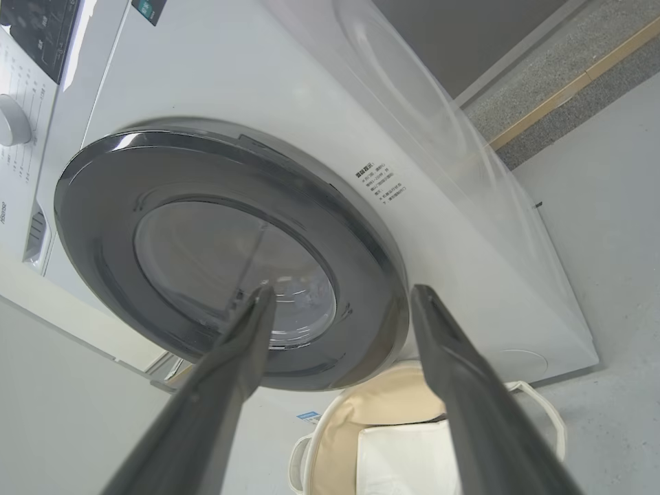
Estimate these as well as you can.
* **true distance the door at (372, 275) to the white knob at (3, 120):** 16.7 inches.
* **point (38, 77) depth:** 12.6 inches.
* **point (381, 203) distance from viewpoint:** 14.2 inches.
